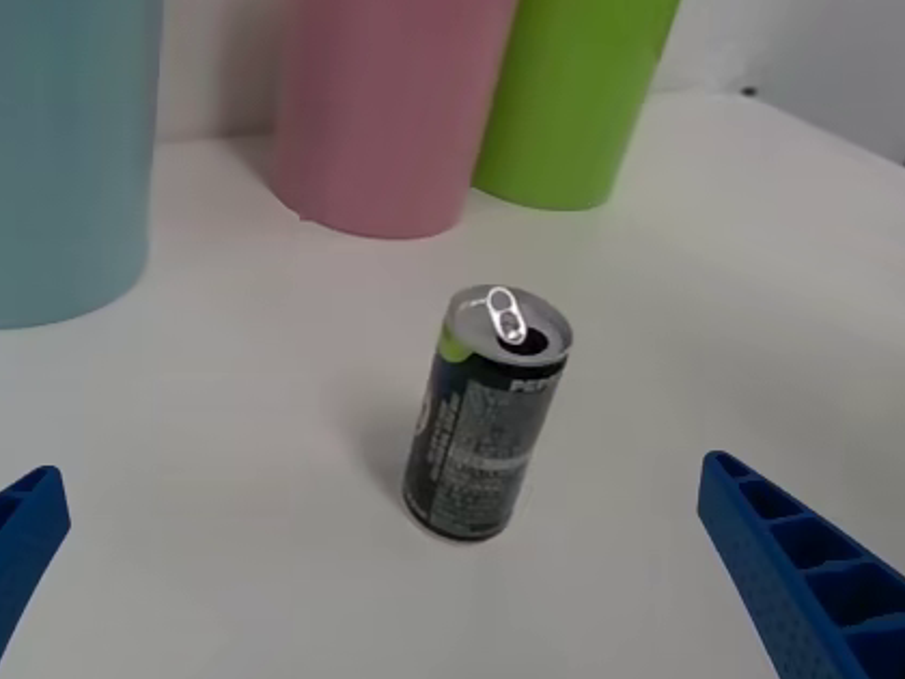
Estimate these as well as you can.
Would turning the camera right swing it away from or toward the light blue bin @ (18, 22)?
Away from.
Relative to the light blue bin @ (18, 22), is the camera's pointing error a rightward one?
Yes.
